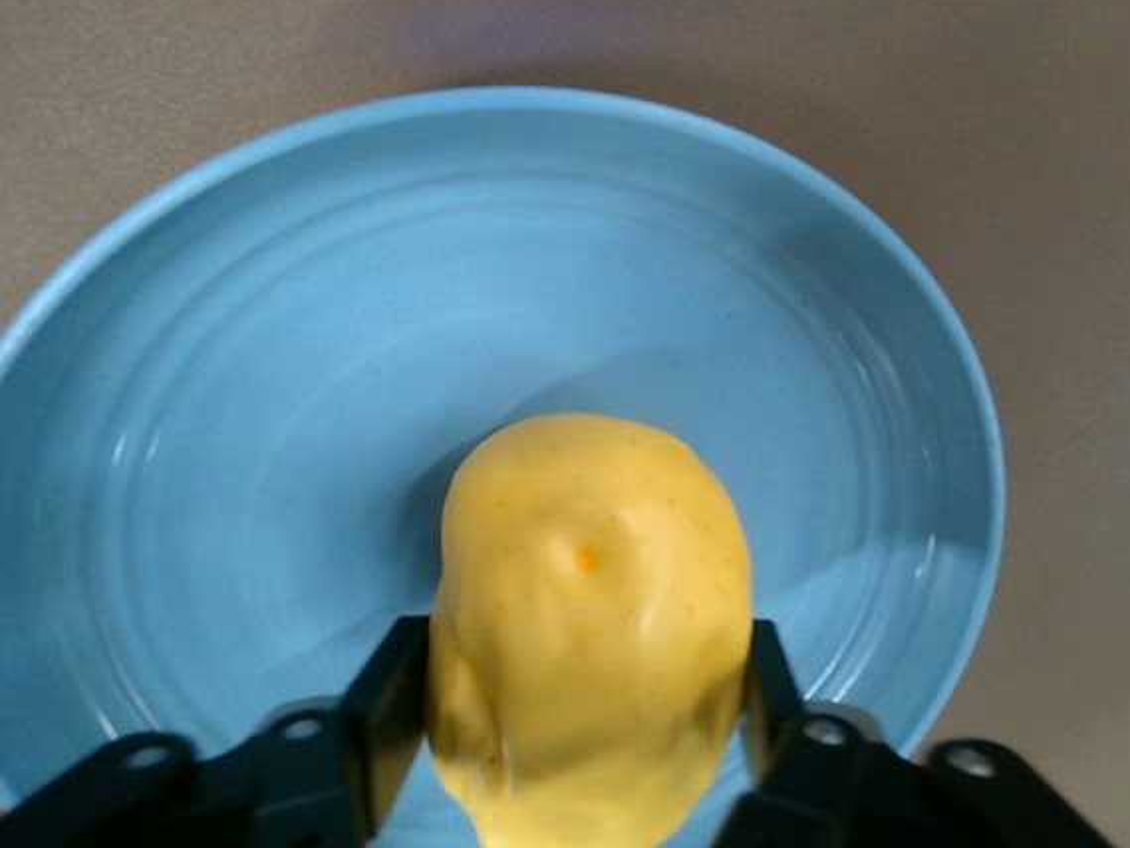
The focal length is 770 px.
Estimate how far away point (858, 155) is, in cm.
15.1
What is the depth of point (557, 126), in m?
0.12
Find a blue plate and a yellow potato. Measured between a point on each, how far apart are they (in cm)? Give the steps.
Blue plate: pixel (249, 386), depth ≈ 14.0 cm
Yellow potato: pixel (592, 608), depth ≈ 12.4 cm
Offset across the image ≈ 7.3 cm
Depth offset = 14.0 - 12.4 = 1.6 cm
Distance = √(offset across the image² + depth offset²) = √(7.3² + 1.6²) = 7.5 cm
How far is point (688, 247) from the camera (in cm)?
14.4
